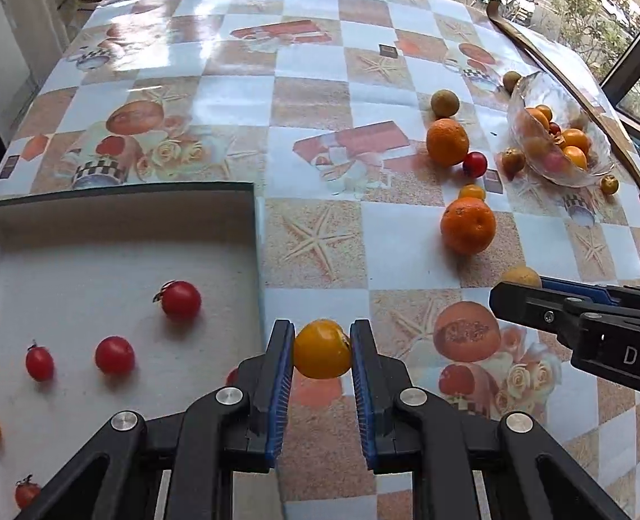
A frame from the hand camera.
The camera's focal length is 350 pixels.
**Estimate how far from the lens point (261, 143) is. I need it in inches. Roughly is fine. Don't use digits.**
ten inches

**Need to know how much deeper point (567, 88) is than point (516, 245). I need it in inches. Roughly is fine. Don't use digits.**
four inches

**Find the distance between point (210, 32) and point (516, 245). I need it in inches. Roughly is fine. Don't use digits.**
fourteen inches

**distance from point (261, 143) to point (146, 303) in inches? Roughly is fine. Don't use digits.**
five inches

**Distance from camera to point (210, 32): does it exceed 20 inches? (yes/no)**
no

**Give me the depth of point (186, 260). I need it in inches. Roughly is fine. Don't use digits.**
eight inches

